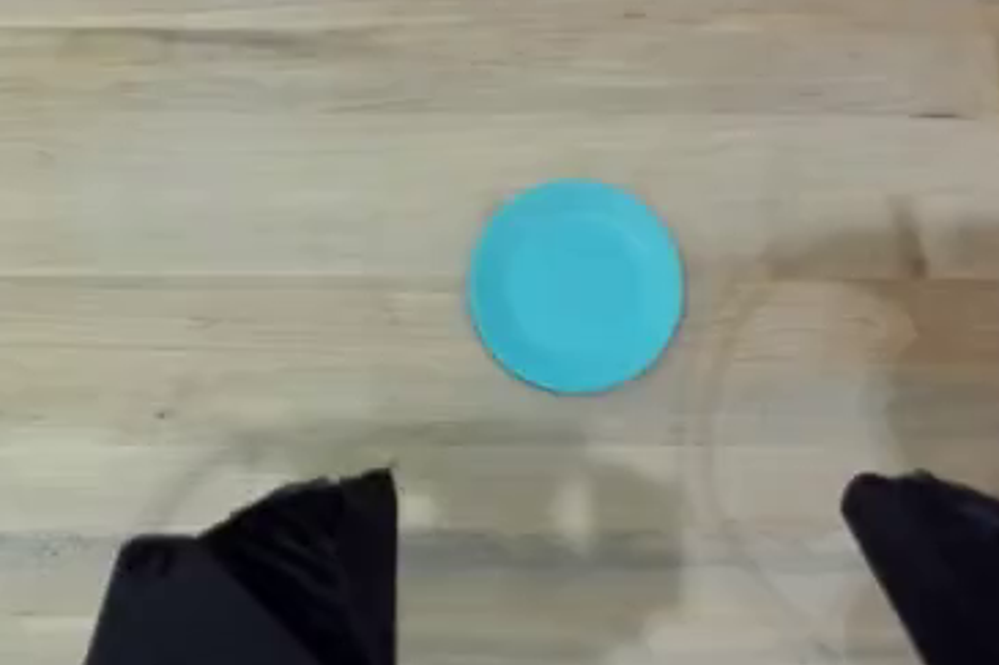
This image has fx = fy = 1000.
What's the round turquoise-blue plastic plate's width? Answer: 11.5 cm
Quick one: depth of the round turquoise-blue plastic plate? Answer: 53.9 cm
